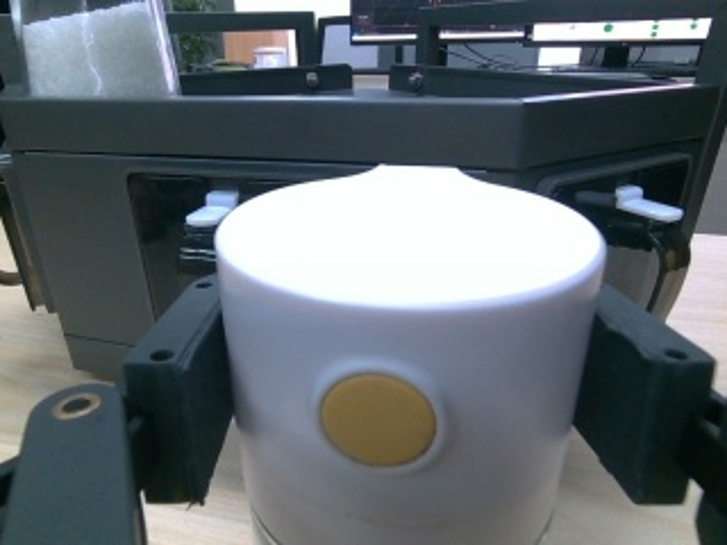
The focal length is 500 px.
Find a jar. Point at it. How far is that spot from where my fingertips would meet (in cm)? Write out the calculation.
Where the fingertips would meet: at (387, 301), depth ~ 11.2 cm
Jar: at (94, 44), depth ~ 24.0 cm
Ahead = object depth - fingertip depth = 24.0 - 11.2 = 12.8 cm
Right of the fingertips ~ -13.3 cm
Down from the fingertips ~ -11.8 cm
Distance = sqrt(ahead**2 + right**2 + down**2) = sqrt(12.8**2 + (-13.3)**2 + (-11.8)**2) = 21.9 cm
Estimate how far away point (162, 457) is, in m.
0.07
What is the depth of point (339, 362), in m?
0.06
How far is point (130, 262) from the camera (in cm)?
24.2
